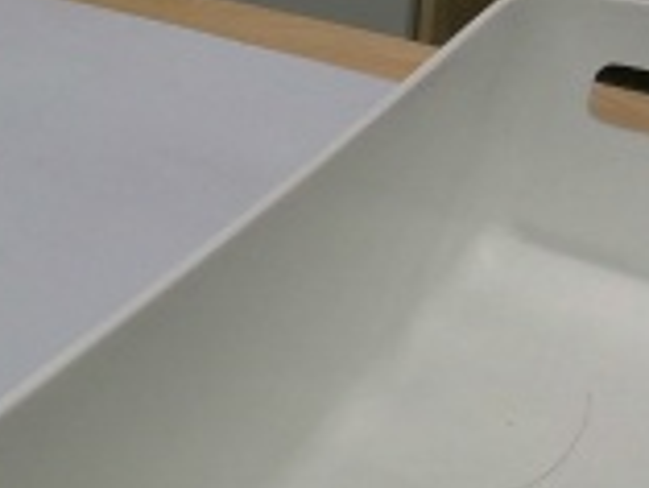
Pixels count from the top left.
the white bin at (x=349, y=415) depth (from camera) - 11 inches
proximity winner the spot at pixel (x=386, y=171) vs the spot at pixel (x=436, y=258) - the spot at pixel (x=386, y=171)
point-to-point distance the spot at pixel (x=386, y=171)–the white bin at (x=349, y=415) - 3 inches
depth order the spot at pixel (x=646, y=117) vs the spot at pixel (x=105, y=196) - farther - the spot at pixel (x=646, y=117)
the spot at pixel (x=547, y=76) z-depth - 12 inches
